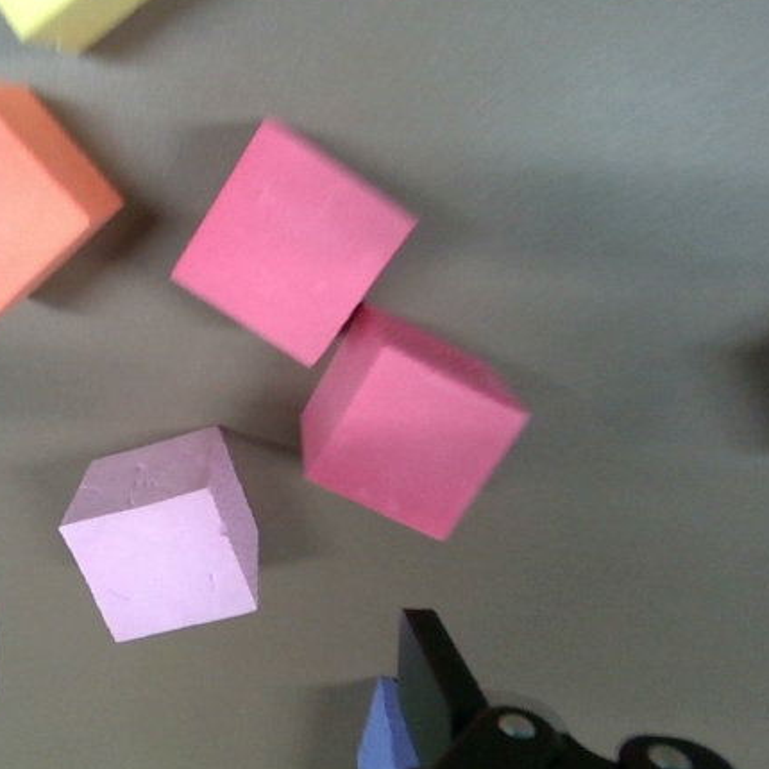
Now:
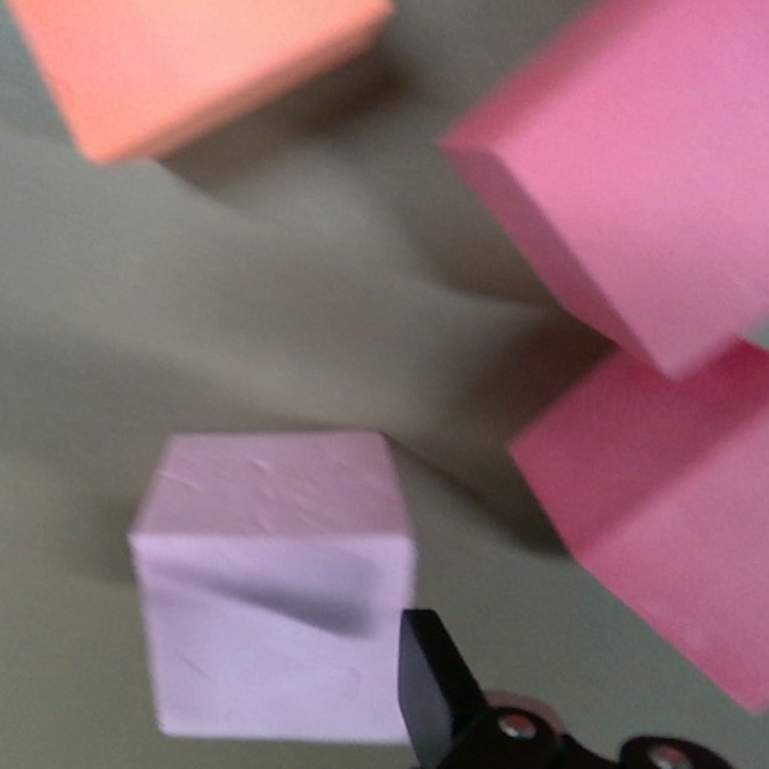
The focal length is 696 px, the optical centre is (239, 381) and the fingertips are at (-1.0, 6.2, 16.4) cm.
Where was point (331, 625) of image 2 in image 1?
[186, 552]
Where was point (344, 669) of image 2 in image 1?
[204, 576]
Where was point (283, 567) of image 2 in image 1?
[146, 524]
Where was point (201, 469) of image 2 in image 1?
[103, 478]
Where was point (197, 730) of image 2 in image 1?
[135, 635]
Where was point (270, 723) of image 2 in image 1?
[175, 620]
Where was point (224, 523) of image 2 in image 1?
[110, 507]
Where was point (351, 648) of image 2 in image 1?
[203, 562]
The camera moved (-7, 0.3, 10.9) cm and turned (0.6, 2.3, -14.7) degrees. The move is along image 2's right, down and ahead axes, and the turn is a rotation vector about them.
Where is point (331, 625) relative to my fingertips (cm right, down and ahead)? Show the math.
In image 1: (186, 552)
Lens distortion: small
With the camera's turn undone = (186, 552) rotated by (-0.6, -2.3, 14.7) degrees = (115, 538)
Shift in x = 115 - 331 = -216 px
Pixels from centre = 115 - 239 = -124 px
Depth = (focal length * move right - pixels from centre * move ahead) / shift = (696 * (-7) - (-124) * 10.9) / (-216) = (-4872 - (-1351.6)) / (-216) = -3520.4 / (-216) = 16.3 cm
Right of the camera = (x - centre x) * depth / focal length = (331 - 239) * 16.3 / 696 = 2.2 cm
Down from the camera = (y - centre y) * depth / focal length = (625 - 381) * 16.3 / 696 = 5.7 cm
Offset = (right, down, depth) - fingertips = (2.2, 5.7, 16.3) - (-1.0, 6.2, 16.4) = (3.2, -0.5, -0.1) cm
Is that point where the fingertips would close? maybe
